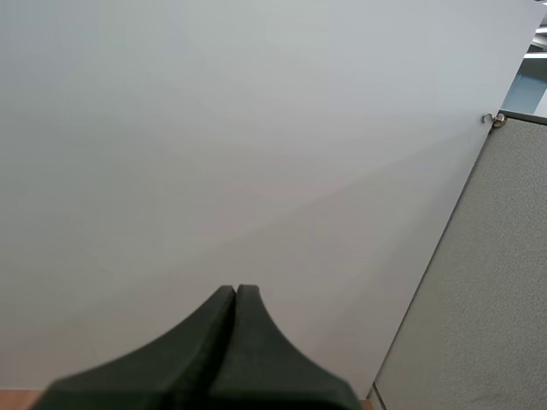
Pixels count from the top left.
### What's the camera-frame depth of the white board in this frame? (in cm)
45.4

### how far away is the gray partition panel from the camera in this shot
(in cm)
49.7

